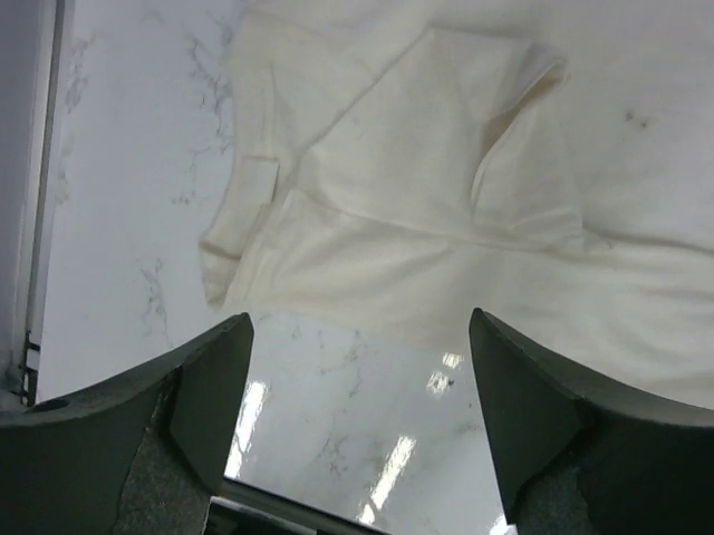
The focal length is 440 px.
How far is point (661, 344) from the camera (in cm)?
32.5
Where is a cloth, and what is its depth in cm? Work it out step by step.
Location: (403, 197)
Edges: (447, 351), (511, 37)
Span in the image = sqrt((511 - 447)^2 + (351 - 37)^2) = 320 px
Actual span: about 22.3 cm
Distance = focal length * actual span / span in the image = 440 * 22.3 / 320 = 30.7 cm
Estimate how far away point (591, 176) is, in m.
0.29
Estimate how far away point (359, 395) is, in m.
0.37
